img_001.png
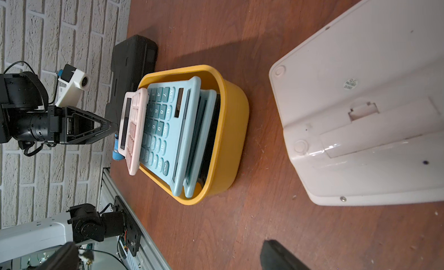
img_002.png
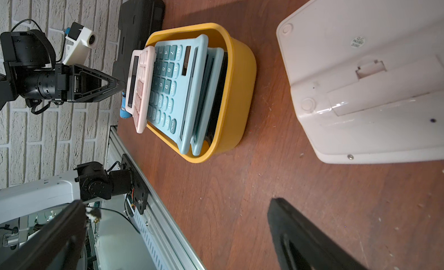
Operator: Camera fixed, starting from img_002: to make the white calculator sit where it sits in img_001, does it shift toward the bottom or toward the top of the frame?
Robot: toward the bottom
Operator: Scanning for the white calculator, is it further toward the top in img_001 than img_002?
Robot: no
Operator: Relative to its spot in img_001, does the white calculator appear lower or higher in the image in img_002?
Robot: higher
